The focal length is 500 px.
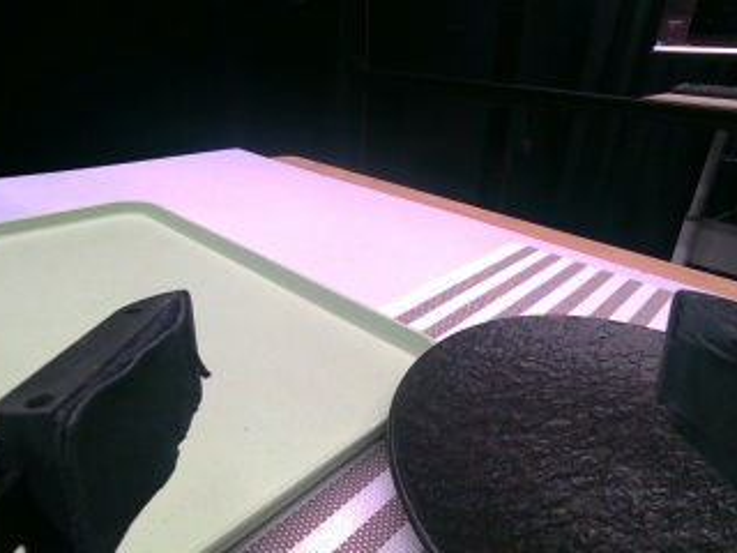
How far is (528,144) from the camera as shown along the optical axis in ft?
5.548

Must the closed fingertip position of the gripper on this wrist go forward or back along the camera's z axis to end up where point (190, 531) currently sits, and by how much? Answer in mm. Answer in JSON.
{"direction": "forward", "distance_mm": 67}

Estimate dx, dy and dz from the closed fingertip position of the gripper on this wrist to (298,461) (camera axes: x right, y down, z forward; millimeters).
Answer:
(-41, 71, 98)

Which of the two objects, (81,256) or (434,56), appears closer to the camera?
(81,256)

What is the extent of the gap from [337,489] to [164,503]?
65 millimetres

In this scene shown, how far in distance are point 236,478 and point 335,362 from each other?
0.088 metres

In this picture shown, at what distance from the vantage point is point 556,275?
1.313 feet

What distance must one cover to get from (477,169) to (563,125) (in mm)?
418

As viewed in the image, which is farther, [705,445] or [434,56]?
[434,56]

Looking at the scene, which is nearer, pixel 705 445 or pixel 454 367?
pixel 705 445

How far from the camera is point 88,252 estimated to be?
1.298ft

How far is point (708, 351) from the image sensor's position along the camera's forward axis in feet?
0.249

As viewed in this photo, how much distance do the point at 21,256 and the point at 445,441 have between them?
1.166 feet

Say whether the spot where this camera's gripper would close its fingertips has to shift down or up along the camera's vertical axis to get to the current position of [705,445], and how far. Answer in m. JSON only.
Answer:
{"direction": "down", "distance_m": 0.020}

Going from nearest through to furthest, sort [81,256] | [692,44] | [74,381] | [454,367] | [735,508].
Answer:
[74,381]
[735,508]
[454,367]
[81,256]
[692,44]

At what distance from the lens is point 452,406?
224 mm

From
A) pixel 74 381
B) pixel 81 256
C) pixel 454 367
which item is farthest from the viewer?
pixel 81 256

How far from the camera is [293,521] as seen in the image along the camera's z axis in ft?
0.607

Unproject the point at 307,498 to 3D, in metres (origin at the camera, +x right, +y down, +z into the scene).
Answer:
(-0.023, 0.086, 0.194)

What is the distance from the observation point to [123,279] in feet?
1.162

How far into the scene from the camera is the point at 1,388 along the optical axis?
244mm

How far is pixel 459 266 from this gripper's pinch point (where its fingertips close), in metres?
0.304

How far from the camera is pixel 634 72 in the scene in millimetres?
1575

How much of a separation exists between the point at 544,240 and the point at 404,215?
14.4 cm

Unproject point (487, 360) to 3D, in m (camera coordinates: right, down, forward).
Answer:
(0.061, 0.043, 0.257)

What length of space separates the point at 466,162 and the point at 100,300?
4.719 ft

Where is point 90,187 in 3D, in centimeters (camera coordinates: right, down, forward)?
(-30.3, -9.7, 55.2)
